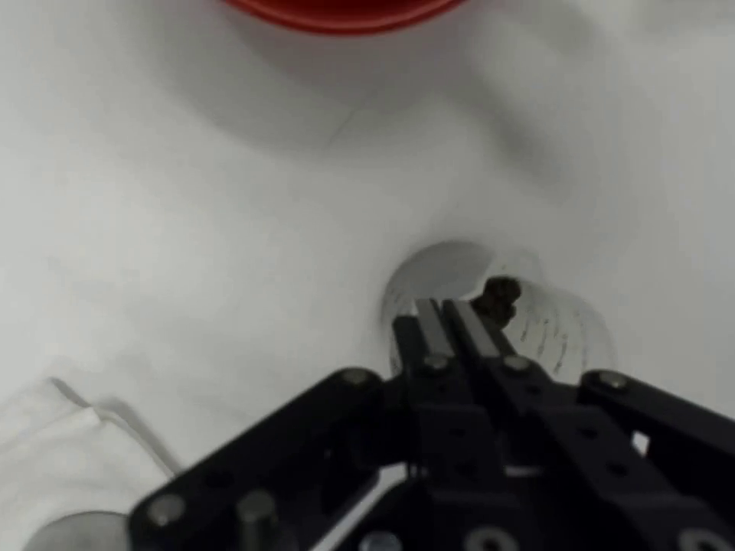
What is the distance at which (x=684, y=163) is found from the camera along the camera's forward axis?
0.281 m

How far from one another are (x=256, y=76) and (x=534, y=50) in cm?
12.4

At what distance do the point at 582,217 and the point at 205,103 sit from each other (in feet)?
0.616

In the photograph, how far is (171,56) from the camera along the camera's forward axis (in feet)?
0.781

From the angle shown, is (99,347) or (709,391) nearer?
(99,347)

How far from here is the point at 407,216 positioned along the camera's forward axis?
274mm

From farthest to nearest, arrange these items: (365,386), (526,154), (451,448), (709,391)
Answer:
(709,391) > (526,154) > (365,386) > (451,448)

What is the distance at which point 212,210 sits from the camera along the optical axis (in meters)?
0.262

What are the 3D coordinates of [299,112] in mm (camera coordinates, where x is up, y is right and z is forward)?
(73, -31, 252)

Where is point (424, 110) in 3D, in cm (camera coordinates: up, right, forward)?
(7.5, 2.6, 25.8)

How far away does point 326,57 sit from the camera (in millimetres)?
246

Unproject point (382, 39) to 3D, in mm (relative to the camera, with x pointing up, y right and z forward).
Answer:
(103, 6, 246)

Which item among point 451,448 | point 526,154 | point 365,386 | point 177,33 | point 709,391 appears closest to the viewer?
point 451,448

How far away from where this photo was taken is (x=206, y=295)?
0.900 feet

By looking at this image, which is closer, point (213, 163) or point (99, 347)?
point (213, 163)

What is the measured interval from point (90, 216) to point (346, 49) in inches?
5.50

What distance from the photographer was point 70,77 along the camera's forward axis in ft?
0.774

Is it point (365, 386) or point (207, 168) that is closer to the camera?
point (365, 386)

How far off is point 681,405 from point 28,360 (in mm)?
282

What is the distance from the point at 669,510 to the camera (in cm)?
8.0

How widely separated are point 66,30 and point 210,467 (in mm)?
218

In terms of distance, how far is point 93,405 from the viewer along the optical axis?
11.30 inches

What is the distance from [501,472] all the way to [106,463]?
26.3 cm
